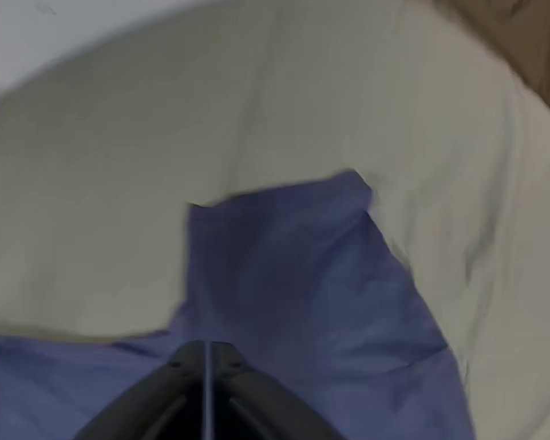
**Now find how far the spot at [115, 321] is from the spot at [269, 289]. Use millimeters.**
144

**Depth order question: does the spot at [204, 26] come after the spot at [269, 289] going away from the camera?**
yes

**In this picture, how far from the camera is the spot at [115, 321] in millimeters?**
260

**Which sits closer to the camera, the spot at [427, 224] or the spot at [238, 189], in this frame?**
spot at [427, 224]

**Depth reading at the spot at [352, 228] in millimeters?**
263

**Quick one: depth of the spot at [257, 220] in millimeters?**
286

